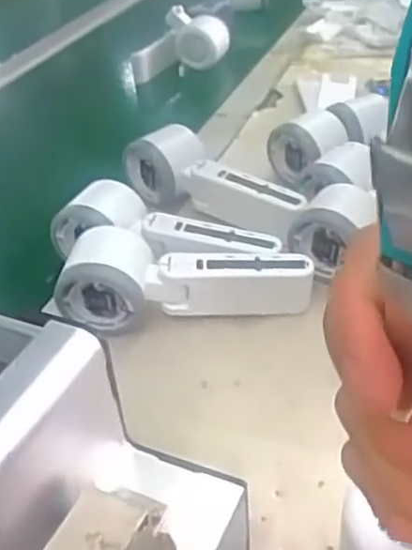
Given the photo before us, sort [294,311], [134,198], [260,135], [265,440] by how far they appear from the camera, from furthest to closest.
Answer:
[260,135] → [134,198] → [294,311] → [265,440]

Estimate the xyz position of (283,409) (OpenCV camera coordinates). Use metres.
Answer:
(0.046, 0.078, 0.403)

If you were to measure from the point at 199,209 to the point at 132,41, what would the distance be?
854 mm

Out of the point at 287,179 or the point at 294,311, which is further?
the point at 287,179

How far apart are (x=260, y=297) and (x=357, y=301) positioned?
11.31 inches

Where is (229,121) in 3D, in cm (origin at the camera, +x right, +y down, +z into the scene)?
(2.5, -16.4, 71.7)

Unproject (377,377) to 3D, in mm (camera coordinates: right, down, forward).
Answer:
(42, 25, 166)

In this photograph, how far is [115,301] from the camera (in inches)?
17.74

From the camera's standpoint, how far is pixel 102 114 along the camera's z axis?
1.404m

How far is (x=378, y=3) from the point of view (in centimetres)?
88.5

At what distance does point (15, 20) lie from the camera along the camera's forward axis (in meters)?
1.419

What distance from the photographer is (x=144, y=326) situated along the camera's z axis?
473mm

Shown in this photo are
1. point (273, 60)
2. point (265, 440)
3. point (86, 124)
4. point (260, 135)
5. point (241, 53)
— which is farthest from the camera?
point (86, 124)

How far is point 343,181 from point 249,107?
15.25 inches

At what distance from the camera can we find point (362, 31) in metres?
0.833

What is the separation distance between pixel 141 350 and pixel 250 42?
28.28 inches

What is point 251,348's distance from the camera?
0.445m

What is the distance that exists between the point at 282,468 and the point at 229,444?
3.5cm

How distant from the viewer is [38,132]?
4.606ft

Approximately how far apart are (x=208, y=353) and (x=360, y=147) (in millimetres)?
227

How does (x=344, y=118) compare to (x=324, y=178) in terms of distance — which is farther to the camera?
(x=344, y=118)

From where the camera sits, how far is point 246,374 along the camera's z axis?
16.94 inches

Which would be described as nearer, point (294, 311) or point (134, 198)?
point (294, 311)
